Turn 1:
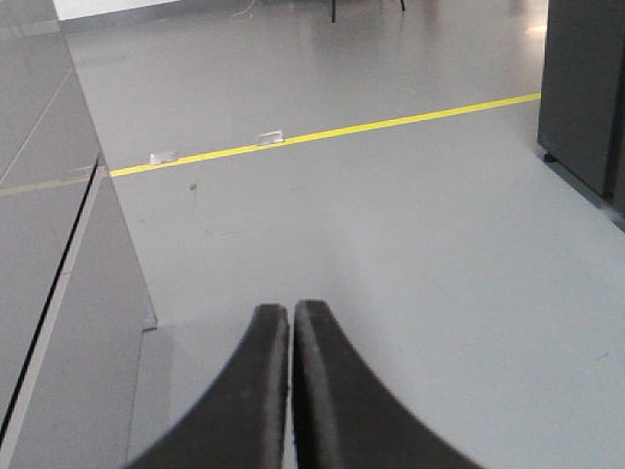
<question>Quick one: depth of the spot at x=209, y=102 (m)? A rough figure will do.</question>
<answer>2.8</answer>
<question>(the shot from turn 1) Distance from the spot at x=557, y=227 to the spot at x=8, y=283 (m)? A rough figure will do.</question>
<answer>1.4</answer>
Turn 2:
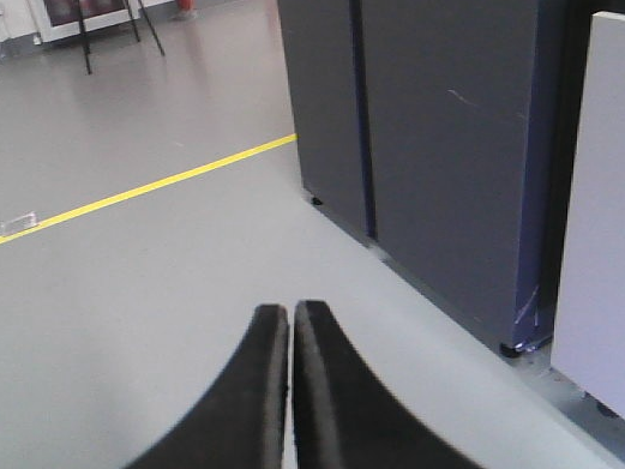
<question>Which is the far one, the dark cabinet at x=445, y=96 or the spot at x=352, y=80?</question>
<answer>spot at x=352, y=80</answer>
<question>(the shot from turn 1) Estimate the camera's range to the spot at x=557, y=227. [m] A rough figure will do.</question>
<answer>1.7</answer>
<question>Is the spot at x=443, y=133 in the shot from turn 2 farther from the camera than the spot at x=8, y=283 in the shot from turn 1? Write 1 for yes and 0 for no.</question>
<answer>1</answer>
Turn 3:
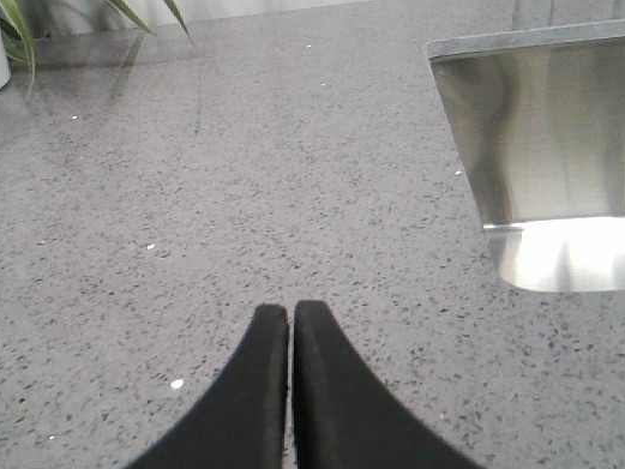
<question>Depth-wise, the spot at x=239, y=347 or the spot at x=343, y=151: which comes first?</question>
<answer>spot at x=239, y=347</answer>
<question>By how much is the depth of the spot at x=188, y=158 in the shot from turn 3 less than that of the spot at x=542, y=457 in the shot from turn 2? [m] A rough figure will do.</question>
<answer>0.7</answer>
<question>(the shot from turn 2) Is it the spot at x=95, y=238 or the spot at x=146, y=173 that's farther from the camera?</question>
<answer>spot at x=146, y=173</answer>
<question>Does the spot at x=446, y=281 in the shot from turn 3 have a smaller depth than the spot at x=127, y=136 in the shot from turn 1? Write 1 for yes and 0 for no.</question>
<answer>1</answer>
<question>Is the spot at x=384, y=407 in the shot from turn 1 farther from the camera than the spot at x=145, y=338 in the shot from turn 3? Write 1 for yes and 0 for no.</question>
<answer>0</answer>
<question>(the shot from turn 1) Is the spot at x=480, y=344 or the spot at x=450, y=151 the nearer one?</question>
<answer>spot at x=480, y=344</answer>
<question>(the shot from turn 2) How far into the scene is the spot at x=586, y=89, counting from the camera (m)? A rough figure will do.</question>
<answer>0.8</answer>
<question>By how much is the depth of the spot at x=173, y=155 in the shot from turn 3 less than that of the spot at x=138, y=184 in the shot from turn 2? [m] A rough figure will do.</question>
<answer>1.8</answer>
